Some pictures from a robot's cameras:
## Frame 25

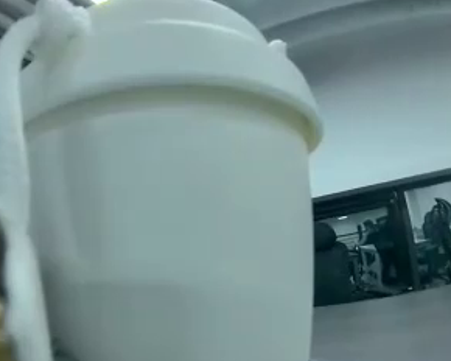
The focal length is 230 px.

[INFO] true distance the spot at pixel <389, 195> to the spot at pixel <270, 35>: 1.55 m
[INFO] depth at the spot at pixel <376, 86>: 1.86 m
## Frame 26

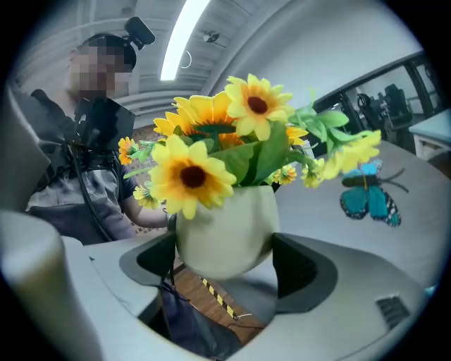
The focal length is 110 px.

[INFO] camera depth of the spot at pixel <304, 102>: 1.16 m
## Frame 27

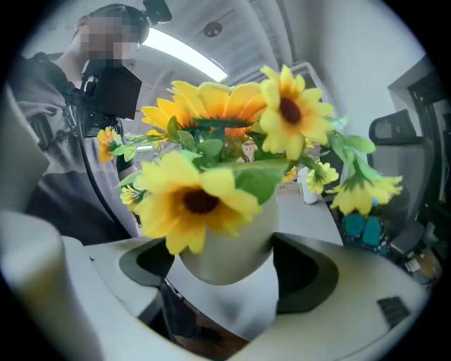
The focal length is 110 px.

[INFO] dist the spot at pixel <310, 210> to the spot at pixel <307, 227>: 0.16 m
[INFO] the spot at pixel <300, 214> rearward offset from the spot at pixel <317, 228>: 0.16 m
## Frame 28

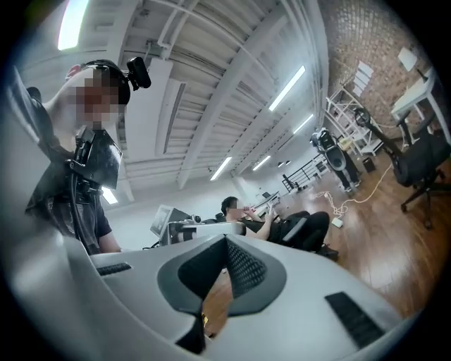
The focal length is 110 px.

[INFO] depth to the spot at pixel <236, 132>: 3.10 m
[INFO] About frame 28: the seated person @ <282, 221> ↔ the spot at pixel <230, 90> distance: 2.00 m
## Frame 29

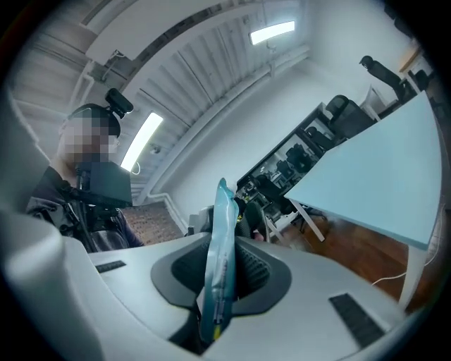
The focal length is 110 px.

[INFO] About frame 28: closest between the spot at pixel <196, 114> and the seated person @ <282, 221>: The seated person @ <282, 221>
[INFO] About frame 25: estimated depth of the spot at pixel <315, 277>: 1.40 m
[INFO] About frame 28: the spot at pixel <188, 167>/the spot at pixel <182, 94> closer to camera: The spot at pixel <182, 94>
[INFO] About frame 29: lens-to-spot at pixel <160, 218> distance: 2.33 m
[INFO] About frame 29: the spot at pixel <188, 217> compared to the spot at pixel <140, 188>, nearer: The spot at pixel <140, 188>
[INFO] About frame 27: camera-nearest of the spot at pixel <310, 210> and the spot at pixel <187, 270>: The spot at pixel <187, 270>
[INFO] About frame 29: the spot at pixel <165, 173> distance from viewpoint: 2.12 m
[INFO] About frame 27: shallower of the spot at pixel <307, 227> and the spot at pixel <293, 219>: The spot at pixel <307, 227>
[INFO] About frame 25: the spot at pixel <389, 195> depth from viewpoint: 1.84 m
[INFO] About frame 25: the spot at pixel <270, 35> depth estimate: 1.68 m
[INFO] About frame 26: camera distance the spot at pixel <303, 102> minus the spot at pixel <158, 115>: -0.37 m
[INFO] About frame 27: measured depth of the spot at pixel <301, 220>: 0.45 m
